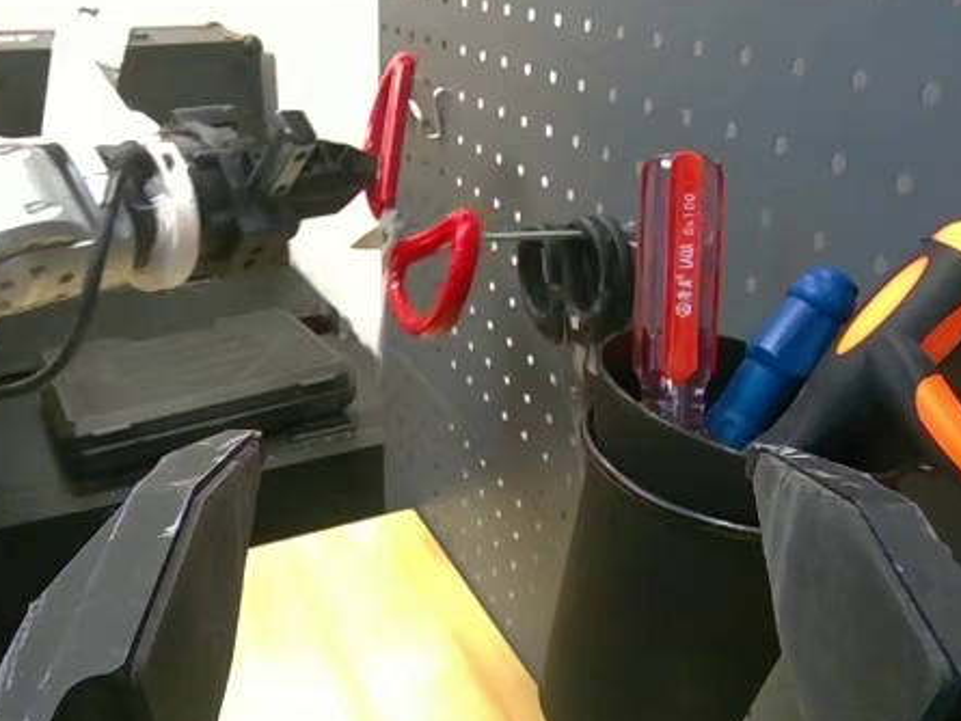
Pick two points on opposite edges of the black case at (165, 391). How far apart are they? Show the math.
Physical size ≈ 33.7 cm
Edge pixels: (48, 423), (329, 347)
Apparent size = √((329 - 48)² + (423 - 347)²) = 291 px
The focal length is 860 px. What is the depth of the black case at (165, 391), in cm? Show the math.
Distance from the camera = focal length × physical size / apparent size = 860 × 33.7 / 291 = 99.6 cm
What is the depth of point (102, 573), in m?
0.09
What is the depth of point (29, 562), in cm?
87.1
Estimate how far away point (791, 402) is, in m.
0.25
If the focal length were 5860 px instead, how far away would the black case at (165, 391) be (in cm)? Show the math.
Distance from the camera = focal length × physical size / apparent size = 5860 × 33.7 / 291 = 678.6 cm
